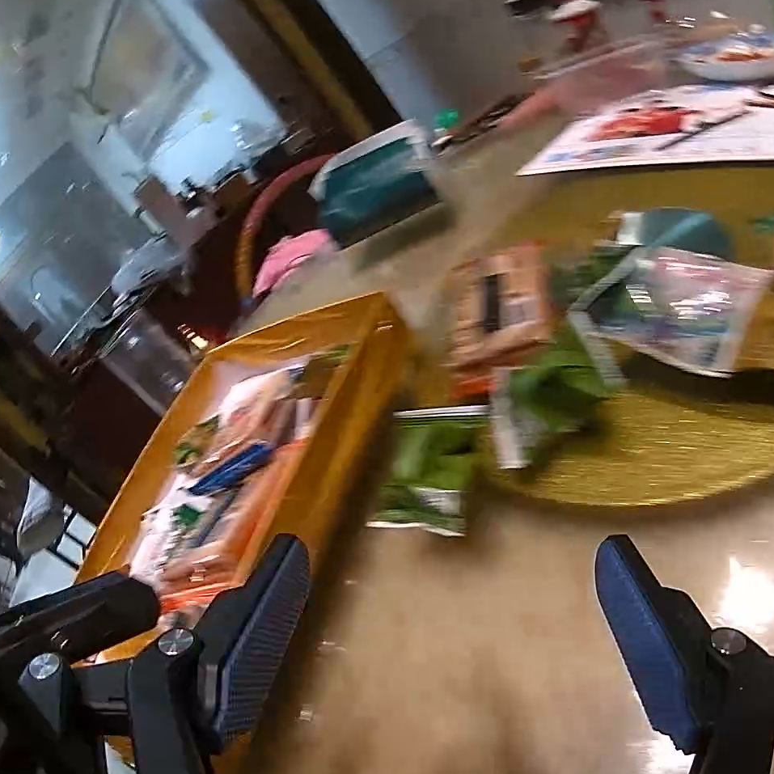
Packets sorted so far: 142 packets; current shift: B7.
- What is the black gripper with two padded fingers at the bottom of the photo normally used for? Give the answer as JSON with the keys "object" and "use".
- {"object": "gripper", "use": "grasping and picking up objects"}
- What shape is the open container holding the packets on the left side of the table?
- The open container is rectangular.
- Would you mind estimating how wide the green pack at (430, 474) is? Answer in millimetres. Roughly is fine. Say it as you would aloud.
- thirty-eight millimetres
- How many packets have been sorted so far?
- So far, 142 packets have been sorted.
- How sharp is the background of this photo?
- Blurry, with motion blur
